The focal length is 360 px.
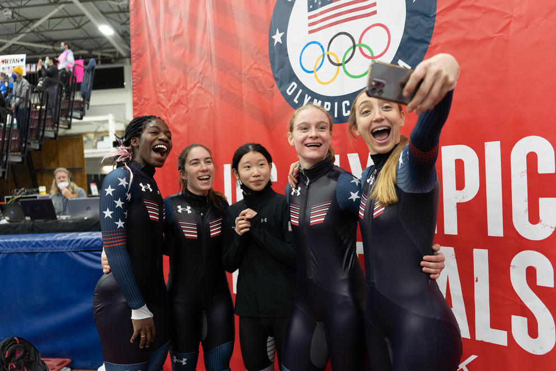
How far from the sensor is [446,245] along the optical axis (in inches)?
84.7

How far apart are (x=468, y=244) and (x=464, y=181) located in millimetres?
368

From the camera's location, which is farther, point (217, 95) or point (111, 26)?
point (111, 26)

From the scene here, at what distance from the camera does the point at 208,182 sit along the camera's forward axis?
86.4 inches

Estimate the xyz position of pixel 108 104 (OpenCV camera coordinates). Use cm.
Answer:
(-746, -355, 1578)

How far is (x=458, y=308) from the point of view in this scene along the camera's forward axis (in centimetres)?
212

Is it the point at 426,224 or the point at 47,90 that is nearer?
the point at 426,224

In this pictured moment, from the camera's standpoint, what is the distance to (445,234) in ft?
7.06

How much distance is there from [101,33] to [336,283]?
55.2ft

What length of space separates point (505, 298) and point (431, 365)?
0.95m

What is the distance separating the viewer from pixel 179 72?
313 centimetres

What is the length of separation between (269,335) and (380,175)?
3.78 ft

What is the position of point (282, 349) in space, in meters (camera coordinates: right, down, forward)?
(0.02, 0.88, 1.93)

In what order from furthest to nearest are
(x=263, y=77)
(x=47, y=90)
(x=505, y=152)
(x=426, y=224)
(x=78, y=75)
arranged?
1. (x=78, y=75)
2. (x=47, y=90)
3. (x=263, y=77)
4. (x=505, y=152)
5. (x=426, y=224)

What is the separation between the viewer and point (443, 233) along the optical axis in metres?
2.16

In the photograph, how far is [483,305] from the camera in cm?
205

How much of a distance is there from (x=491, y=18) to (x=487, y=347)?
72.9 inches

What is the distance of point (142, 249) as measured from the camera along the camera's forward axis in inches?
73.2

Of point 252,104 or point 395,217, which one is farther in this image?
point 252,104

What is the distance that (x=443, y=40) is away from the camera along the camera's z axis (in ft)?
7.00

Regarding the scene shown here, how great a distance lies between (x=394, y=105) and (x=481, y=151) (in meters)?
0.79

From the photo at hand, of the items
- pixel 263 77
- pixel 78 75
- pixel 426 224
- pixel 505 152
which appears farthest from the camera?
pixel 78 75

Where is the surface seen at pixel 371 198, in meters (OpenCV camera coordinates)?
(0.40, 0.06, 1.54)
